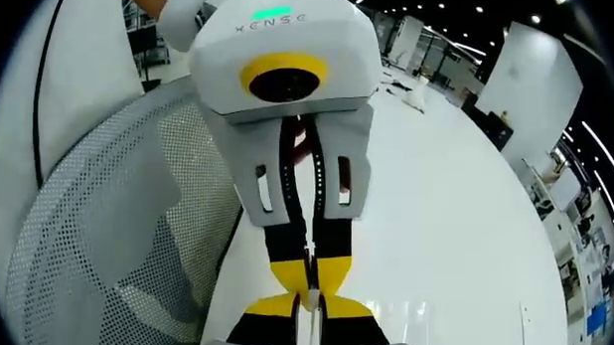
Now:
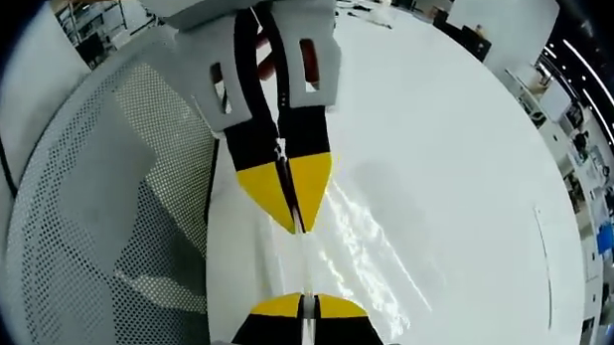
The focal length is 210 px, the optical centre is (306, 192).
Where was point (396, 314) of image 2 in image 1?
out of view
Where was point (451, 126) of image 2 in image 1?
[457, 225]
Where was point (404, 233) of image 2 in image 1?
[390, 321]
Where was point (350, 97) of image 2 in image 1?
[371, 186]
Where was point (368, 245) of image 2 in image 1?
hidden
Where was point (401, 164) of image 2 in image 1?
[403, 259]
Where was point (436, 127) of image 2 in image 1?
[443, 225]
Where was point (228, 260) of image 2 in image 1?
[230, 311]
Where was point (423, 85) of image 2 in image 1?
[441, 179]
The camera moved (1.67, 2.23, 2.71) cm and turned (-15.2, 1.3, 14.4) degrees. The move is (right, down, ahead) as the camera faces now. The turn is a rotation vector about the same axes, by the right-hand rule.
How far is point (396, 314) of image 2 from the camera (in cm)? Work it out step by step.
Match in image 1: out of view, so can't triangulate
Depth ≈ 16.0 cm
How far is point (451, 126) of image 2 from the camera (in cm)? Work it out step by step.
Match in image 1: (457, 225)
Lens distortion: too large to triangulate
Depth ≈ 30.3 cm
